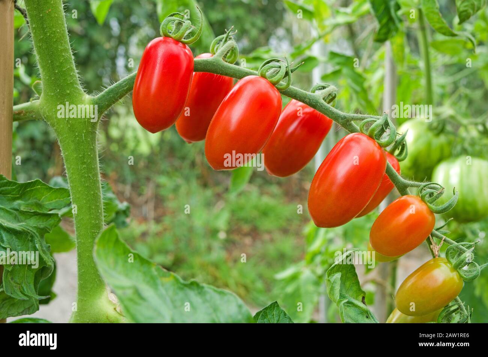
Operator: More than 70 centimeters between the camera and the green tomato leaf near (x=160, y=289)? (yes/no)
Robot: No.
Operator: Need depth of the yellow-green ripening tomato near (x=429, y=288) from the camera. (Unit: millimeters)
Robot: The yellow-green ripening tomato near (x=429, y=288) sits about 337 millimeters away.
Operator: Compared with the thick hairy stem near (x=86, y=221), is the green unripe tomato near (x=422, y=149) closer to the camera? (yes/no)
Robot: No.
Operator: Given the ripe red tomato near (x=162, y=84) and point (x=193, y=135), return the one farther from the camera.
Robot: Point (x=193, y=135) is further.
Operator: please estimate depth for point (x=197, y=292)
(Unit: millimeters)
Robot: Point (x=197, y=292) sits about 301 millimeters away.
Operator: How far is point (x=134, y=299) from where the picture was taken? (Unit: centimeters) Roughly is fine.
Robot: Close to 28 centimeters.
